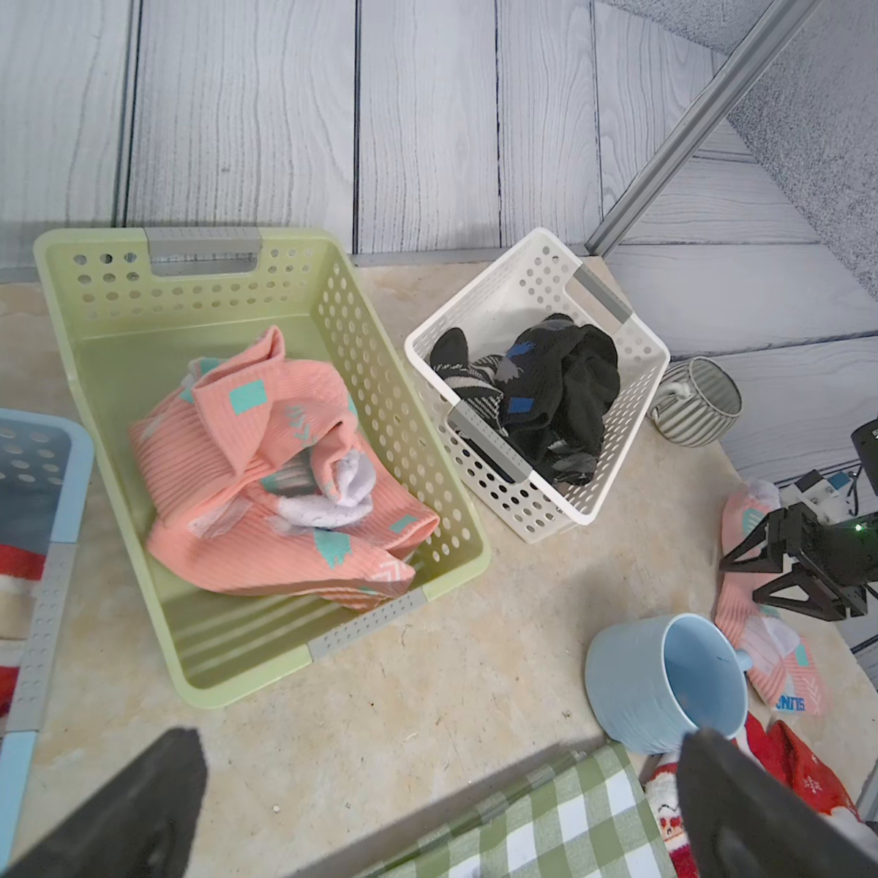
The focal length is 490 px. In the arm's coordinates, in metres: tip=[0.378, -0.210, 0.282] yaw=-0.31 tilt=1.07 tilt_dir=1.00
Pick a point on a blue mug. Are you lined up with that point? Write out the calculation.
Blue mug: pixel (640, 687)
Where the gripper would land, going straight down: (246, 772)
Error right in the image: about 0.274 m
Error up in the image: about 0.053 m
Image right, in the arm's axes = (cos(yaw), sin(yaw)) = (cos(-0.31), sin(-0.31)) = (0.952, -0.305)
Image up, in the arm's axes = (-sin(yaw), cos(yaw)) = (0.305, 0.952)
Move = error right * image right + error up * image up = 0.274 * (0.952, -0.305) + 0.053 * (0.305, 0.952) = (0.277, -0.033) m
Target = tip + move = (0.378, -0.210) + (0.277, -0.033) = (0.655, -0.243) m
Distance to move = sqrt(0.277^2 + (-0.033)^2) = 0.279 m
Lined up (within 0.02 m)? 0.279 >= 0.02, so no
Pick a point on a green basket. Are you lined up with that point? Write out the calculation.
Green basket: pixel (143, 315)
Where the gripper would land, going straight down: (246, 772)
Error right in the image: about -0.131 m
Error up in the image: about 0.282 m
Image right, in the arm's axes = (cos(yaw), sin(yaw)) = (cos(-0.31), sin(-0.31)) = (0.952, -0.305)
Image up, in the arm's axes = (-sin(yaw), cos(yaw)) = (0.305, 0.952)
Move = error right * image right + error up * image up = -0.131 * (0.952, -0.305) + 0.282 * (0.305, 0.952) = (-0.039, 0.308) m
Target = tip + move = (0.378, -0.210) + (-0.039, 0.308) = (0.339, 0.098) m
Distance to move = sqrt((-0.039)^2 + 0.308^2) = 0.310 m
Lined up (within 0.02 m)? 0.310 >= 0.02, so no
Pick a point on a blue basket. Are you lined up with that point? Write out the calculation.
Blue basket: pixel (21, 455)
Where the gripper would land, going straight down: (246, 772)
Error right in the image: about -0.155 m
Error up in the image: about 0.143 m
Image right, in the arm's axes = (cos(yaw), sin(yaw)) = (cos(-0.31), sin(-0.31)) = (0.952, -0.305)
Image up, in the arm's axes = (-sin(yaw), cos(yaw)) = (0.305, 0.952)
Move = error right * image right + error up * image up = -0.155 * (0.952, -0.305) + 0.143 * (0.305, 0.952) = (-0.104, 0.183) m
Target = tip + move = (0.378, -0.210) + (-0.104, 0.183) = (0.274, -0.027) m
Distance to move = sqrt((-0.104)^2 + 0.183^2) = 0.210 m
Lined up (within 0.02 m)? 0.210 >= 0.02, so no
